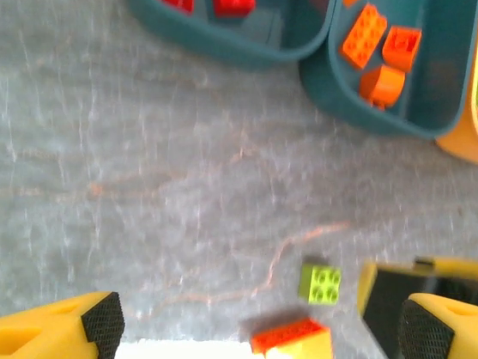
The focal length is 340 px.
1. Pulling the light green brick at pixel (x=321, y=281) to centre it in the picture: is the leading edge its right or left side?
Left.
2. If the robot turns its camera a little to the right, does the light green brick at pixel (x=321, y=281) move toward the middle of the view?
Yes.
